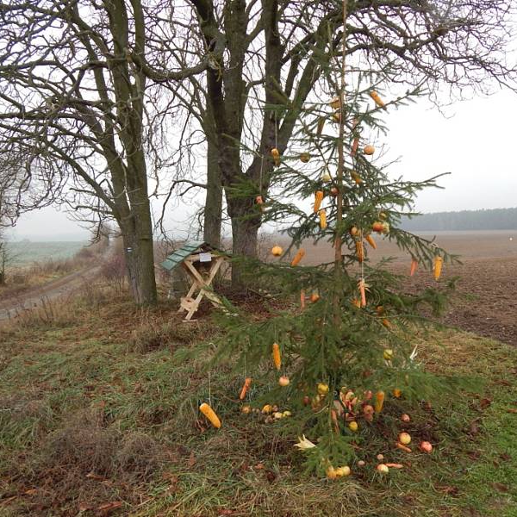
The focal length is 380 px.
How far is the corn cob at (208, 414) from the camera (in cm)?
303.1
